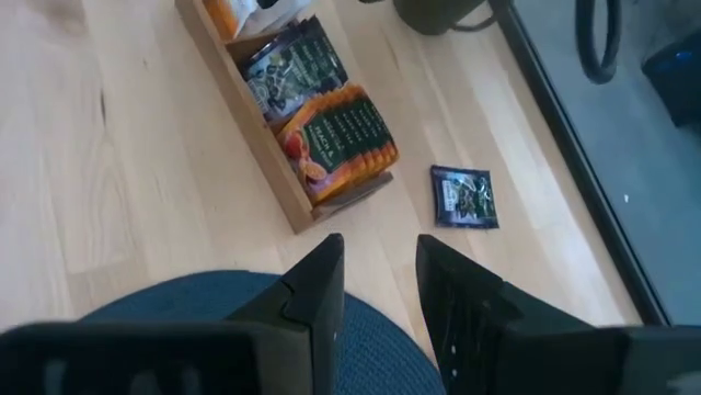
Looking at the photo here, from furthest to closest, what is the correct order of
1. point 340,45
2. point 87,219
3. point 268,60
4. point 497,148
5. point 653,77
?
point 653,77
point 497,148
point 340,45
point 268,60
point 87,219

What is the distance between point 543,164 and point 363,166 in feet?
0.949

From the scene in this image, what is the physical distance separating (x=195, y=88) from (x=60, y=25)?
112mm

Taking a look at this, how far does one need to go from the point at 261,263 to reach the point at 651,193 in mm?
2440

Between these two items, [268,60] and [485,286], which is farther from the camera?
[268,60]

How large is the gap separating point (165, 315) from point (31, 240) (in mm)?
103

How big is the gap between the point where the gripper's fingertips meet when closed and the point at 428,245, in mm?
17

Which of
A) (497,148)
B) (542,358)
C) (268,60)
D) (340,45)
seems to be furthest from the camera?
(497,148)

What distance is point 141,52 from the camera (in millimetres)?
306

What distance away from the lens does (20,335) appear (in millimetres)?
33

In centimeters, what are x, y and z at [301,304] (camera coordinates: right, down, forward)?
(-0.8, 1.9, 6.3)

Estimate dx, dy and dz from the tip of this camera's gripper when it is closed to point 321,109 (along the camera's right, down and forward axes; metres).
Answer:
(-0.032, -0.084, 0.160)

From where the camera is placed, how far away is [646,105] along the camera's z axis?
219.4cm

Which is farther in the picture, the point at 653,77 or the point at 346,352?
the point at 653,77

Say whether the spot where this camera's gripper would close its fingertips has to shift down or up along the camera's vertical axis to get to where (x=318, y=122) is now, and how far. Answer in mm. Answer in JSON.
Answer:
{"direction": "up", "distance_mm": 74}

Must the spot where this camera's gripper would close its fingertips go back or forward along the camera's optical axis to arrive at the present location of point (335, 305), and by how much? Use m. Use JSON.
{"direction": "back", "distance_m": 0.029}

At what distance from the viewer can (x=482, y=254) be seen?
36.7cm

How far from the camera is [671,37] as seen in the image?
2.488 meters

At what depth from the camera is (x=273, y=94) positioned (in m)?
0.302

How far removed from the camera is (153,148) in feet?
0.938

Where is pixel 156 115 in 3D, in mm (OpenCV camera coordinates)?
(-161, -67, 294)

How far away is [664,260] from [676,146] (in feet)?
2.671

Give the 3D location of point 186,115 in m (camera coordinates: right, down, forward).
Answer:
(-0.140, -0.069, 0.303)

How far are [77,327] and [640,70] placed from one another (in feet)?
10.037

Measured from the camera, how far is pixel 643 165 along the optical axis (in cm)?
202.3

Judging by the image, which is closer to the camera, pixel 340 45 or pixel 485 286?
pixel 485 286

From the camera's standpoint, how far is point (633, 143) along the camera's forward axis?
2.049m
